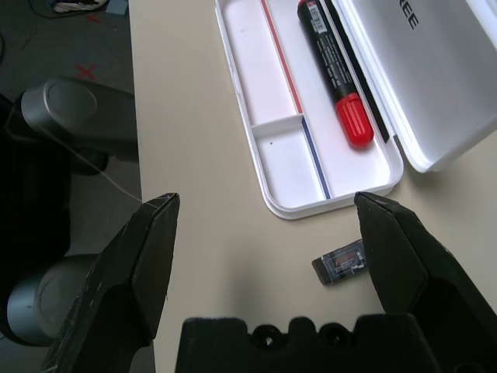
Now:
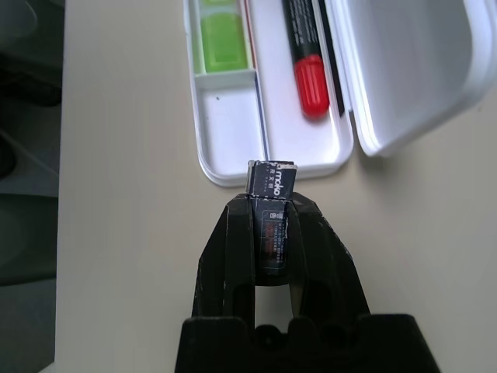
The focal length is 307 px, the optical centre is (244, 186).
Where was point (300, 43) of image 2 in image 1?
[337, 86]
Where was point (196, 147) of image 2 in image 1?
[259, 187]
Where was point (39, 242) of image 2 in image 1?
hidden
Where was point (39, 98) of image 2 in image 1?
[89, 167]
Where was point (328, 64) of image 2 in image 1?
[365, 98]
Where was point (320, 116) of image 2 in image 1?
[367, 144]
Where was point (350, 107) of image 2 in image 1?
[394, 132]
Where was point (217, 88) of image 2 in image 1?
[270, 134]
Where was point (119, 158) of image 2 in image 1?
[194, 207]
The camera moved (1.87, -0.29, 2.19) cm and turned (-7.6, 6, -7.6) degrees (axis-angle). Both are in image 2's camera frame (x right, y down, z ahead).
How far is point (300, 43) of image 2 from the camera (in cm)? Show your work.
In image 1: (337, 86)
Lens distortion: small
Without the rotation = (337, 86) rotated by (7.6, -6, 7.6) degrees = (322, 54)
Disparity in x = 322 - 300 = 22 px
Pixels from centre = 322 - 244 = 78 px
Depth = (focal length * move right - pixels from centre * move ahead) / disparity = (307 * 1.87 - 78 * 2.19) / 22 = (574.09 - 170.82) / 22 = 403.27 / 22 = 18.3 cm
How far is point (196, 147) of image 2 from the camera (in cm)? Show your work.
In image 1: (259, 187)
Lens distortion: small
Without the rotation = (259, 187) rotated by (7.6, -6, 7.6) degrees = (229, 146)
Disparity in x = 229 - 196 = 33 px
Pixels from centre = 229 - 244 = -15 px
Depth = (focal length * move right - pixels from centre * move ahead) / disparity = (307 * 1.87 - (-15) * 2.19) / 33 = (574.09 - (-32.85)) / 33 = 606.94 / 33 = 18.4 cm
